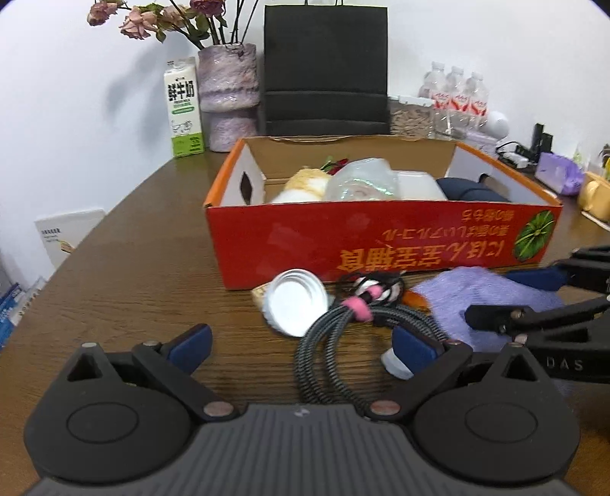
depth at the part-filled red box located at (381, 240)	193 millimeters
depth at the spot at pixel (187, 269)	242 millimeters
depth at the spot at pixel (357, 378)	151 millimeters
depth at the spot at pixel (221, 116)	528 millimeters
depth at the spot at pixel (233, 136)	556 millimeters
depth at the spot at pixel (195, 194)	385 millimeters
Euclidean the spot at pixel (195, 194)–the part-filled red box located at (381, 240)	295 millimeters
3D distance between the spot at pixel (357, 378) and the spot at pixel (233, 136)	548 millimeters
